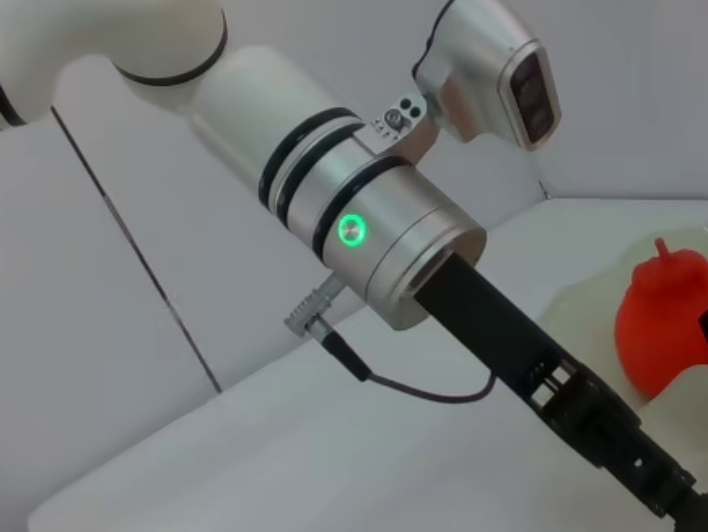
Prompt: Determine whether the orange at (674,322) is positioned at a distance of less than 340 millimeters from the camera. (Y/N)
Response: N

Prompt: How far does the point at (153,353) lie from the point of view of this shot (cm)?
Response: 93.5 centimeters

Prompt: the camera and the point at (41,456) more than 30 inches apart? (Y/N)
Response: Y

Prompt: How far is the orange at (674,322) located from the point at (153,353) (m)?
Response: 0.555 meters

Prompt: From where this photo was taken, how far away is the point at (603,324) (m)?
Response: 0.590 meters

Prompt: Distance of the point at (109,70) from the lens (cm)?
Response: 90.1 centimeters

